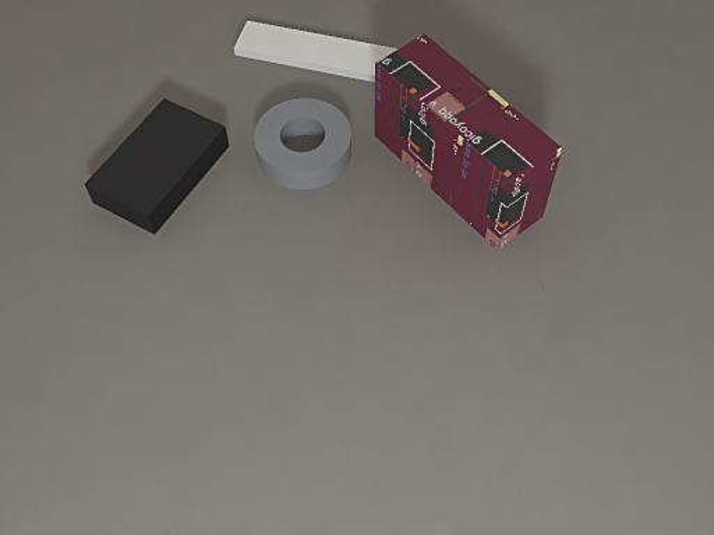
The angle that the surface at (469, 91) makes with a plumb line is 90°.
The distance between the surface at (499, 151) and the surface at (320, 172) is 131 millimetres.
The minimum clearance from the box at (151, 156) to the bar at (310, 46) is 78 millimetres.
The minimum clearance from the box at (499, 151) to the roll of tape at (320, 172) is 18 millimetres.
